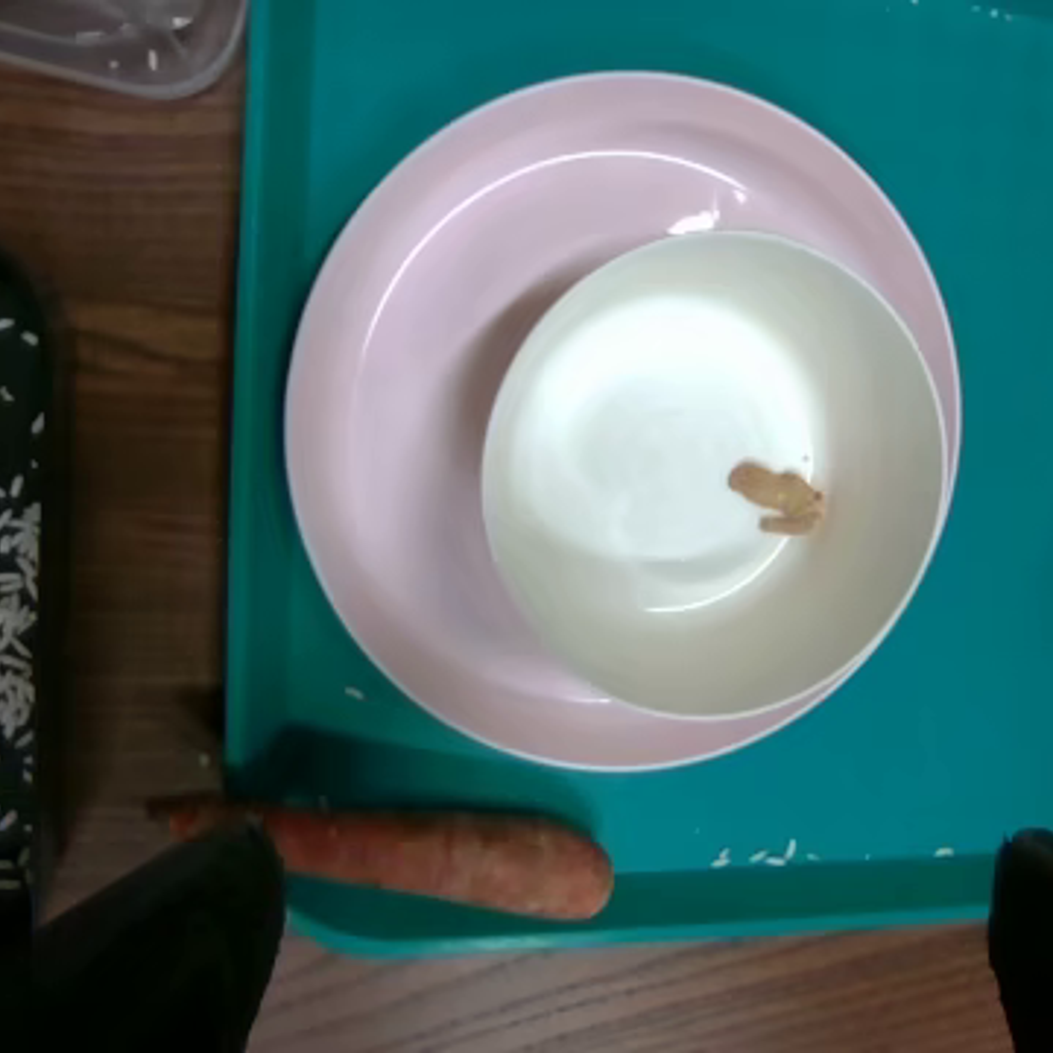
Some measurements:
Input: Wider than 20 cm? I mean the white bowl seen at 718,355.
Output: No
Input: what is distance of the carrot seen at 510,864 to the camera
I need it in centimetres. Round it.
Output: 26
